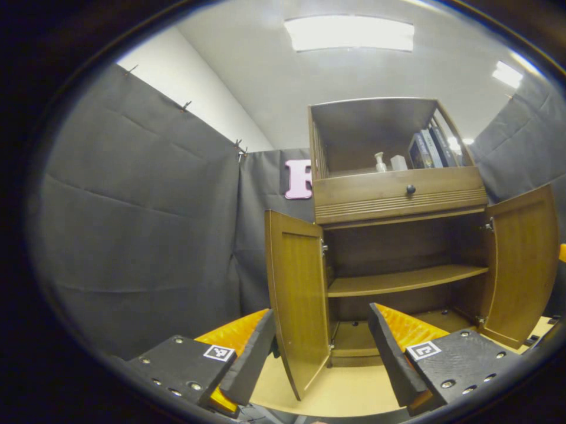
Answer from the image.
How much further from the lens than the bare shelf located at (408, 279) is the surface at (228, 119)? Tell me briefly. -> Something like 1704 millimeters.
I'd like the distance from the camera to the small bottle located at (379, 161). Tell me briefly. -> Roughly 814 millimeters from the viewpoint.
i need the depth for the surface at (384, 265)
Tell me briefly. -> 744 millimeters or so.
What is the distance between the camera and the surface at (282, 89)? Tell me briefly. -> The surface at (282, 89) sits about 2202 millimeters away.
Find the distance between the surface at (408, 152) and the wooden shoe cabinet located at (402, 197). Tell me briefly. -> Looks like 624 millimeters.
